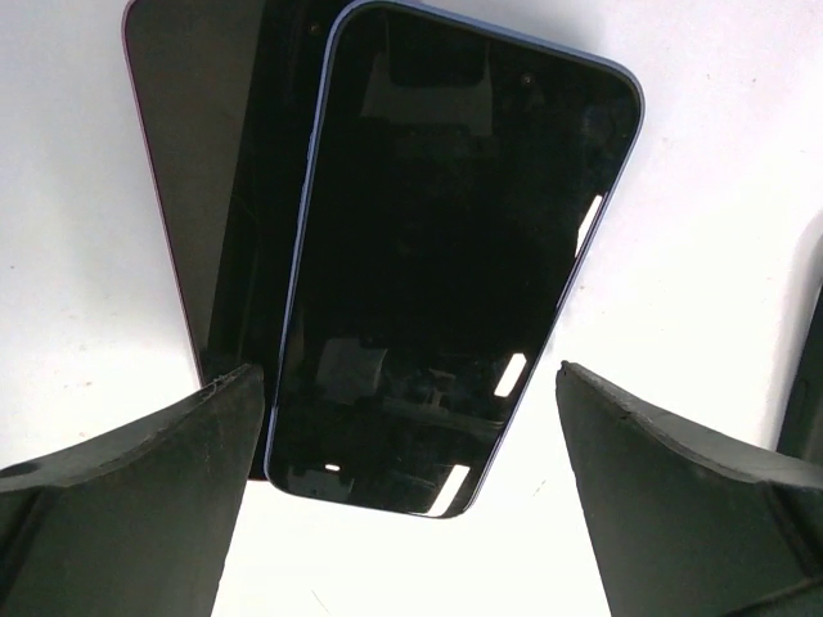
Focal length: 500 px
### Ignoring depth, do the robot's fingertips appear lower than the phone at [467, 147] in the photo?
Yes.

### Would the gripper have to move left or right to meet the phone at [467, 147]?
The phone at [467, 147]? right.

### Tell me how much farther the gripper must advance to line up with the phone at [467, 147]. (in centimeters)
2.6 centimeters more.

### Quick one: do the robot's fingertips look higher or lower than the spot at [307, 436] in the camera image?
In the camera image, the robot's fingertips appear higher than the spot at [307, 436].

